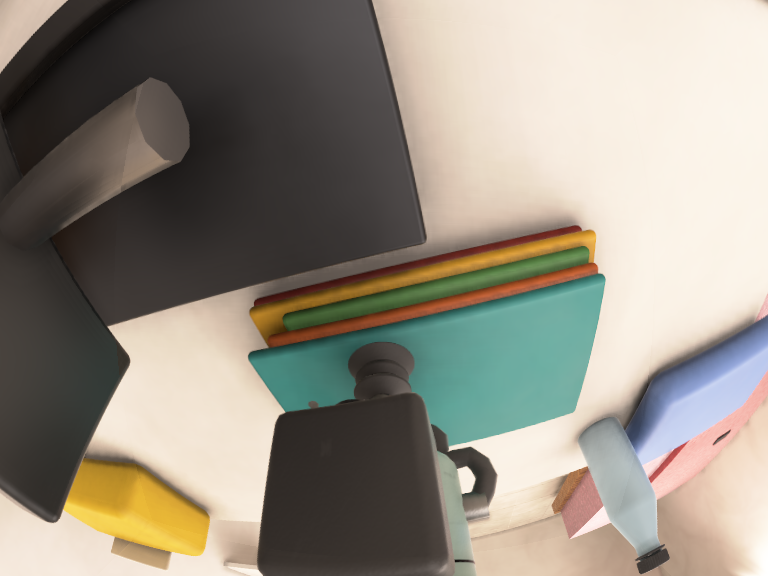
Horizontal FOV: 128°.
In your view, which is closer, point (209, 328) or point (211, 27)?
point (211, 27)

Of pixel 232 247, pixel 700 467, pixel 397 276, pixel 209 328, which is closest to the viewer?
pixel 232 247

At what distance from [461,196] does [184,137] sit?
0.093 metres

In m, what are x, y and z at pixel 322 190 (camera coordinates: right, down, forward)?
(-0.016, -0.026, 0.089)

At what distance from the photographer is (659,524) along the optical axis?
2.174 m

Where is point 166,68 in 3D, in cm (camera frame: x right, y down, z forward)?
(-5.7, -5.7, 6.4)

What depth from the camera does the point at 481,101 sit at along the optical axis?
0.098 meters

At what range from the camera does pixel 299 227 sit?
0.309 feet

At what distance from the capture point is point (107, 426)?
19.8 centimetres

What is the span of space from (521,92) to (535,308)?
0.248 feet

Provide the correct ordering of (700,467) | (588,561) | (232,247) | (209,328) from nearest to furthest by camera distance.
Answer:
(232,247), (209,328), (700,467), (588,561)

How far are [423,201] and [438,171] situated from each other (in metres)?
0.012

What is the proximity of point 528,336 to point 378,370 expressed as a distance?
0.058 meters

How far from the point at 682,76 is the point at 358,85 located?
13.9 cm

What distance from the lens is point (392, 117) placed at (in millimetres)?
79

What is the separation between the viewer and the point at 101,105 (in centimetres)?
6.5

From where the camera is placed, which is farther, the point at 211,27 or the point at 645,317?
the point at 645,317

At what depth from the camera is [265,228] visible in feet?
0.307

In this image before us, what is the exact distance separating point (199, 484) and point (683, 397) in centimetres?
40.9

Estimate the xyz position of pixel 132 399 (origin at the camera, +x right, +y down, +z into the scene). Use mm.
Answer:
(-166, 74, 176)

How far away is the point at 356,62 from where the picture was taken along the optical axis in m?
0.070

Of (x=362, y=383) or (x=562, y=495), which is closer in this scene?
(x=362, y=383)

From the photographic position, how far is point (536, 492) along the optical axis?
2.373 meters
